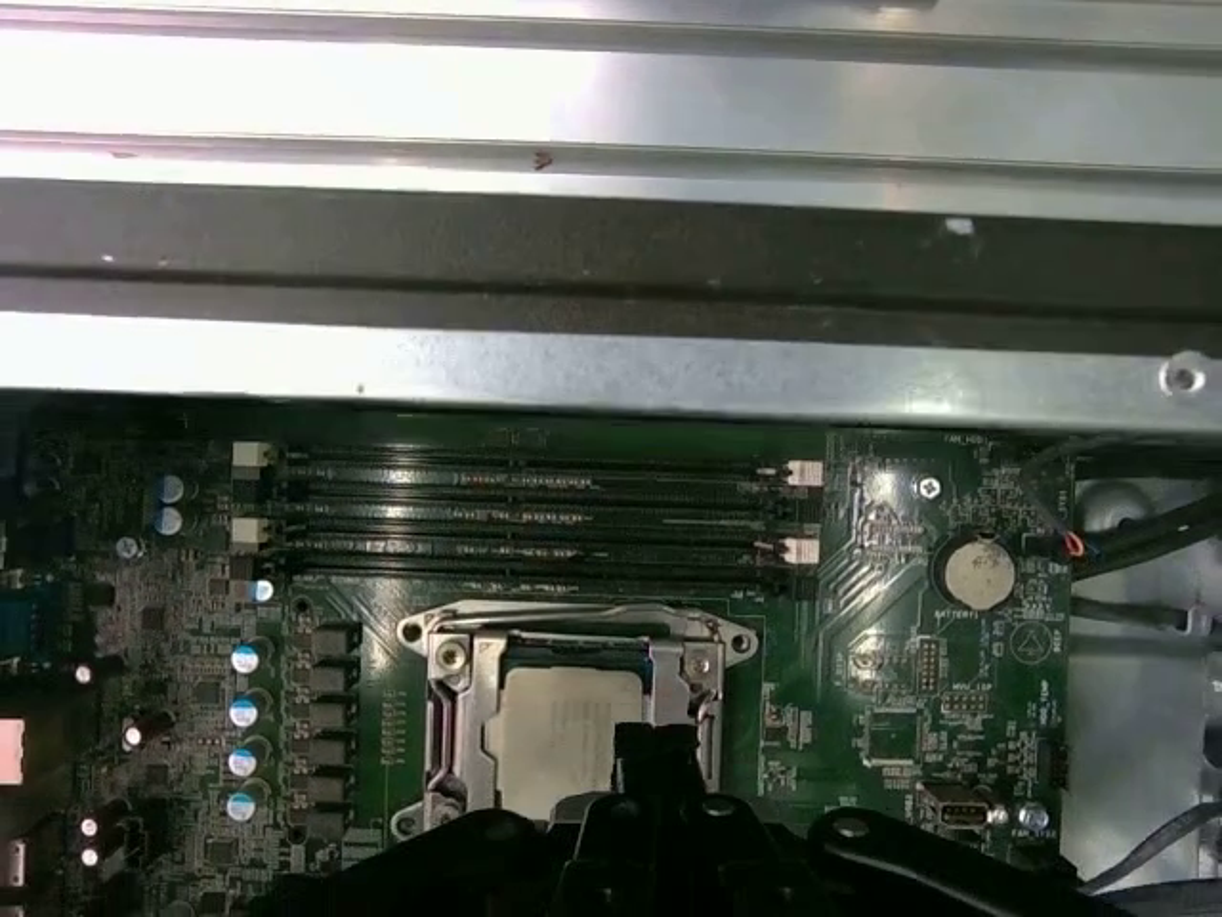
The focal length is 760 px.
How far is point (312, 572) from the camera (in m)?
0.214
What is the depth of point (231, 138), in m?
0.240
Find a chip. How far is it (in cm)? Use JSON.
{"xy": [556, 736], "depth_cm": 20.9}
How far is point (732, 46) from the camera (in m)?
0.242
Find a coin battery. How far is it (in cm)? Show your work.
Location: (978, 566)
Edge pixels: (944, 590), (1010, 557)
Size in pixels = sqrt((1010 - 944)^2 + (590 - 557)^2) = 74 px
Physical size: about 2.1 cm
Depth = focal length * physical size / size in pixels = 760 * 2.1 / 74 = 21.6 cm
